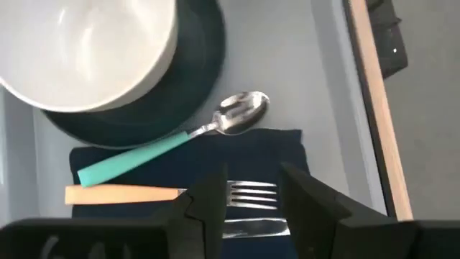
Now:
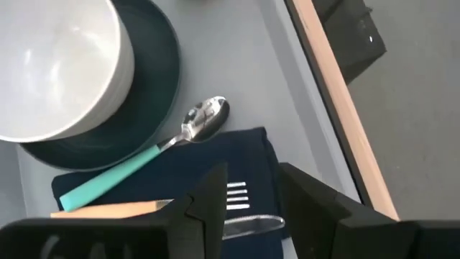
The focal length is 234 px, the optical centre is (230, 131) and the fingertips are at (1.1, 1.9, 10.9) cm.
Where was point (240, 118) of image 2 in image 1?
[276, 117]
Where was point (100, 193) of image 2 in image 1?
[119, 173]
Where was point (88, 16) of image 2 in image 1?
out of view
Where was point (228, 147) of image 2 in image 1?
[261, 145]
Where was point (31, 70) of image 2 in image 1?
[63, 31]
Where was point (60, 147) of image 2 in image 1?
[83, 118]
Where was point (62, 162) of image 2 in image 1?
[83, 134]
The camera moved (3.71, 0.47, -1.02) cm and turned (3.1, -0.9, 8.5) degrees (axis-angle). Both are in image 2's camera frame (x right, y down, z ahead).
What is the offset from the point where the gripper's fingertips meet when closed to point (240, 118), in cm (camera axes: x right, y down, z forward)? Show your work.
Same point in image 1: (276, 117)
Lens distortion: small
With the camera's turn undone = (276, 117) rotated by (-3.1, 0.9, -8.5) degrees = (278, 123)
Shift in x = 278 - 240 = 38 px
Pixels from centre = 278 - 230 = 48 px
Depth = (focal length * move right - pixels from centre * move ahead) / shift = (234 * 3.71 - 48 * (-1.02)) / 38 = (868.14 - (-48.96)) / 38 = 917.1 / 38 = 24.1 cm
Right of the camera = (x - centre x) * depth / focal length = (240 - 230) * 24.1 / 234 = 1.0 cm
Down from the camera = (y - centre y) * depth / focal length = (118 - 131) * 24.1 / 234 = -1.3 cm
Offset = (right, down, depth) - fingertips = (1.0, -1.3, 24.1) - (1.1, 1.9, 10.9) = (-0.1, -3.2, 13.2) cm
Between the fingers? no
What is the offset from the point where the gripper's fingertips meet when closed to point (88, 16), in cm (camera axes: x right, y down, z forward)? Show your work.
Same point in image 1: out of view, so can't triangulate
Depth: about 22.9 cm
Right of the camera: about -14.2 cm
Down from the camera: about -11.3 cm
Offset = (right, down, depth) - fingertips = (-14.2, -11.3, 22.9) - (1.1, 1.9, 10.9) = (-15.3, -13.2, 12.0) cm
Between the fingers? no
